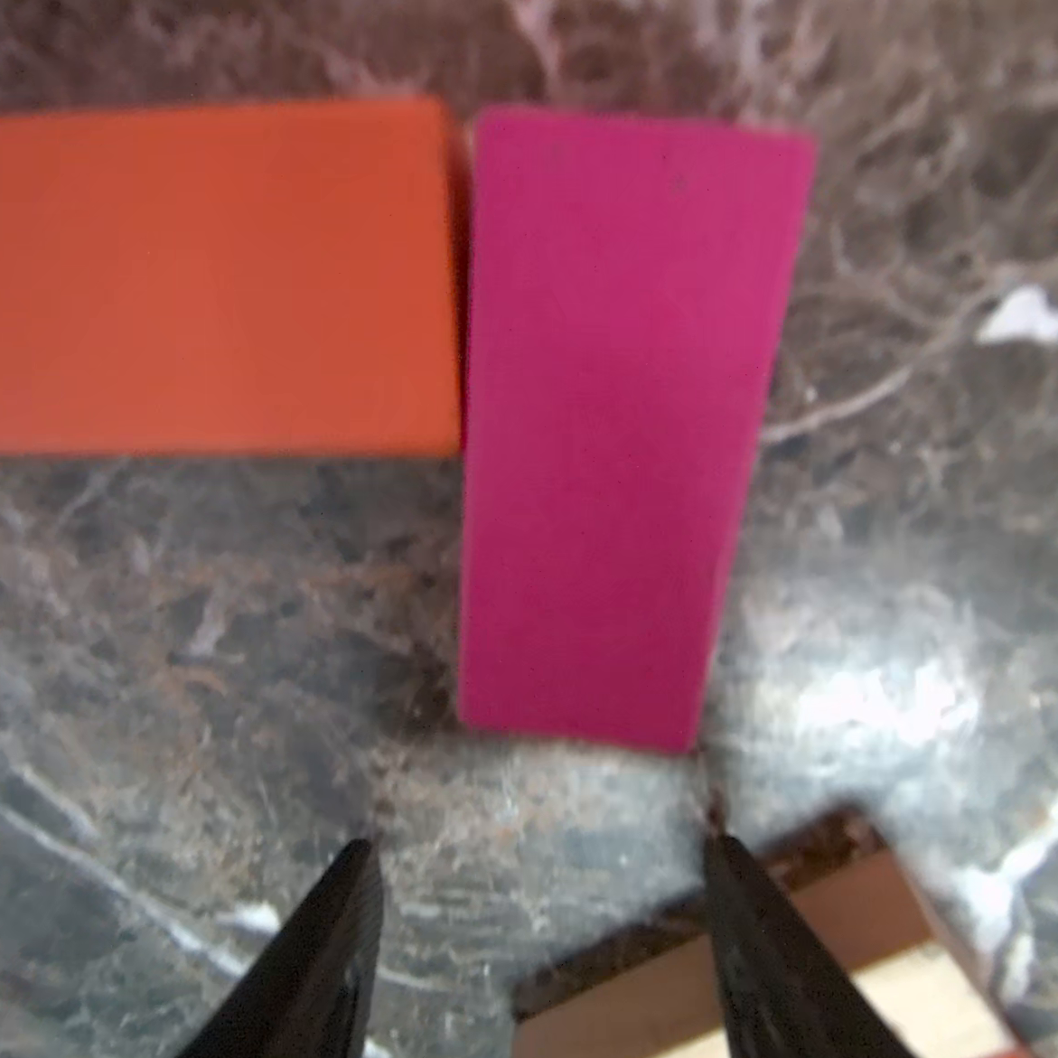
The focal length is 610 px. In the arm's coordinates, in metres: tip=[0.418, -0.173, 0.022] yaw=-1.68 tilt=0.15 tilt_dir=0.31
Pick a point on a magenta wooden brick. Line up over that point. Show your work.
Magenta wooden brick: at (639, 220)
Spot straight below the gripper: (539, 852)
Gap right in the picture ≈ 0.010 m
Gap up in the picture ≈ 0.085 m
Picture right, in the arm's axes = (cos(yaw), sin(yaw)) = (cos(-1.68), sin(-1.68)) = (-0.109, -0.994)
Picture up, in the arm's axes = (-sin(yaw), cos(yaw)) = (0.994, -0.109)
Move = gap right * picture right + gap up * picture up = 0.010 * (-0.109, -0.994) + 0.085 * (0.994, -0.109) = (0.083, -0.019) m
Goal = tip + move = (0.418, -0.173) + (0.083, -0.019) = (0.501, -0.192) m
Distance to move = sqrt(0.083^2 + (-0.019)^2) = 0.085 m
Lined up before the move (within 0.02 m)? 0.085 >= 0.02, so no
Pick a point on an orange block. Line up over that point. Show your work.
Orange block: at (151, 280)
Spot straight below the gripper: (539, 852)
Gap right in the picture ≈ -0.036 m
Gap up in the picture ≈ 0.081 m
Picture right, in the arm's axes = (cos(yaw), sin(yaw)) = (cos(-1.68), sin(-1.68)) = (-0.109, -0.994)
Picture up, in the arm's axes = (-sin(yaw), cos(yaw)) = (0.994, -0.109)
Move = gap right * picture right + gap up * picture up = -0.036 * (-0.109, -0.994) + 0.081 * (0.994, -0.109) = (0.084, 0.027) m
Goal = tip + move = (0.418, -0.173) + (0.084, 0.027) = (0.502, -0.146) m
Distance to move = sqrt(0.084^2 + 0.027^2) = 0.088 m
Lined up before the move (within 0.02 m)? 0.088 >= 0.02, so no
